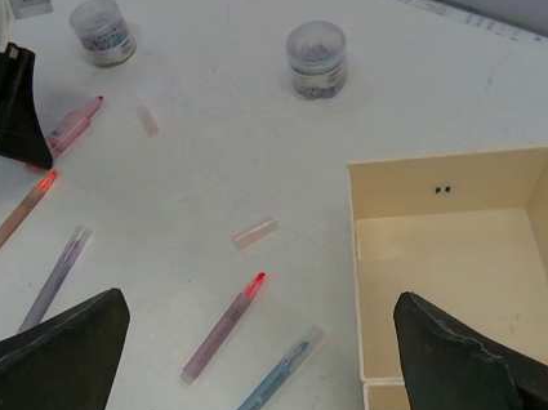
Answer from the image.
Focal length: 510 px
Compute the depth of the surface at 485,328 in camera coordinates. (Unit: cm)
Approximately 36.2 centimeters.
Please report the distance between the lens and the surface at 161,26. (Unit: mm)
Roughly 653 millimeters from the viewpoint.
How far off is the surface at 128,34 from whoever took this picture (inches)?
Roughly 24.4 inches.
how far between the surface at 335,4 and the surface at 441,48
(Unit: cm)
~14.7 centimeters
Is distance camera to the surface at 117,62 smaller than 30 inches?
yep
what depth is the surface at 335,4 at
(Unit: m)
Approximately 0.620 meters.
